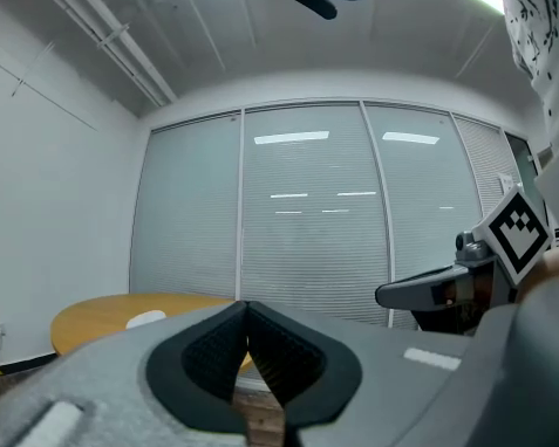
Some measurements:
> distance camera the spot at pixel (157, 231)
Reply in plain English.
In camera coordinates, the spot at pixel (157, 231) has a depth of 1.349 metres.
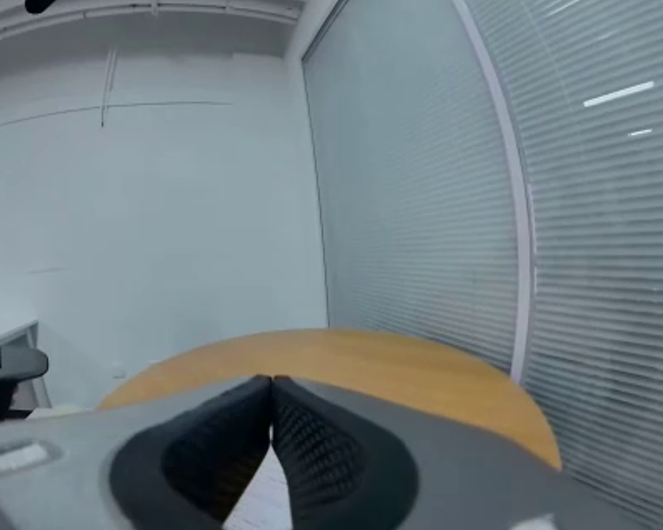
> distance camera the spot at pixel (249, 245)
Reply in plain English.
In camera coordinates, the spot at pixel (249, 245) has a depth of 1.560 metres.
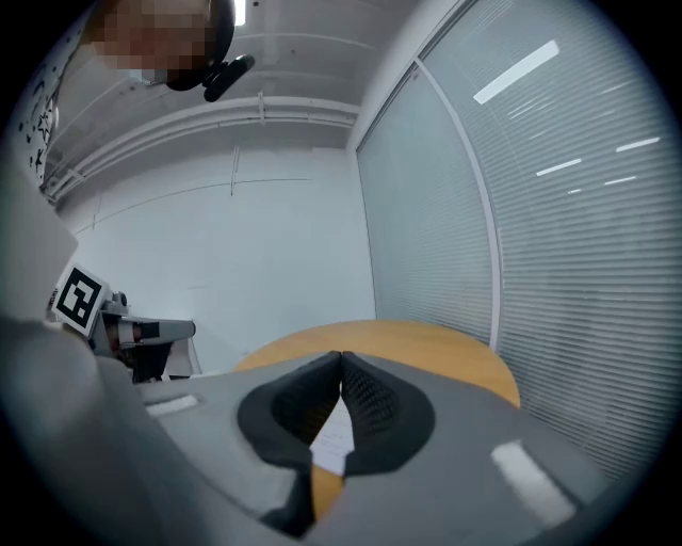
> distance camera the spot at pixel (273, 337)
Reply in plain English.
In camera coordinates, the spot at pixel (273, 337) has a depth of 1.506 metres.
